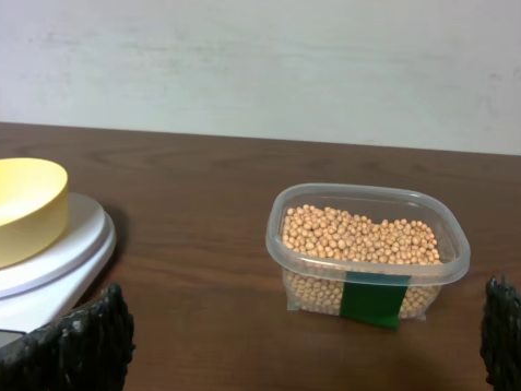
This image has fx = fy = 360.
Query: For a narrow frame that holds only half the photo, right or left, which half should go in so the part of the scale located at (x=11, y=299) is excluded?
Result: Right
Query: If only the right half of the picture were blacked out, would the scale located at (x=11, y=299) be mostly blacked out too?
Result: No
